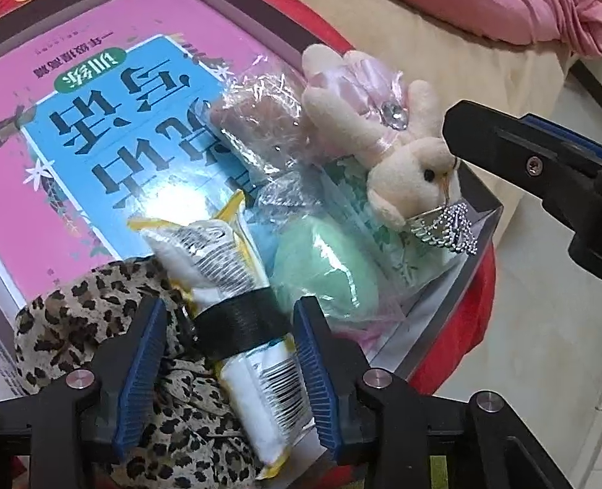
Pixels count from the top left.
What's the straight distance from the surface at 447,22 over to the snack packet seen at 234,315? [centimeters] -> 37.7 cm
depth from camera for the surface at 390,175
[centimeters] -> 14.8 cm
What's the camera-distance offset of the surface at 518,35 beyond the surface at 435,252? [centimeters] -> 18.3 cm
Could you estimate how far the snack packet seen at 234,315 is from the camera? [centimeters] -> 13.1 cm
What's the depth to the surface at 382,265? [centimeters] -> 16.5 cm
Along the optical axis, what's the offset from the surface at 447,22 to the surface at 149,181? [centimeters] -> -16.1 cm
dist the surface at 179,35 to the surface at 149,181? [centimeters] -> 11.5 cm
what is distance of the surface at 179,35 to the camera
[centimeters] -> 21.7 cm
